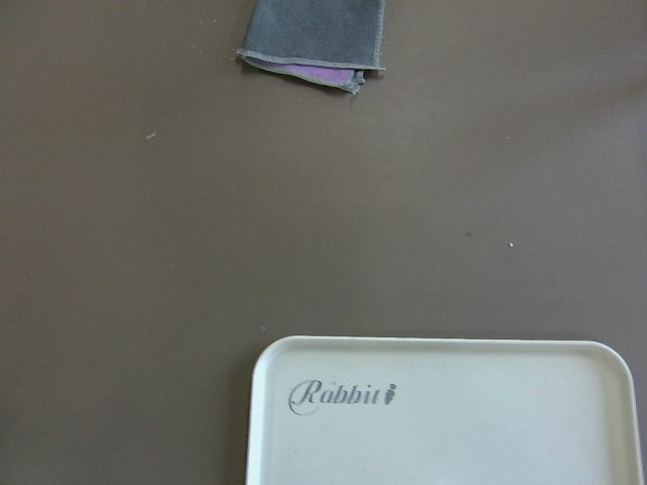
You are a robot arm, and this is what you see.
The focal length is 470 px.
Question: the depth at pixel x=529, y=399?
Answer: 38.1 cm, roughly.

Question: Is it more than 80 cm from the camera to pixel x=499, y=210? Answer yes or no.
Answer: No

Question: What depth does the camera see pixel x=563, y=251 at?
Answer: Estimated at 41.2 cm.

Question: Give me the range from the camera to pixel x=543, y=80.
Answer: I'd say 44.9 cm.

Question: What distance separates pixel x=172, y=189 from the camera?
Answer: I'd say 42.0 cm.

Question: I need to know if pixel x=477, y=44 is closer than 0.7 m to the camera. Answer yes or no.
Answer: Yes

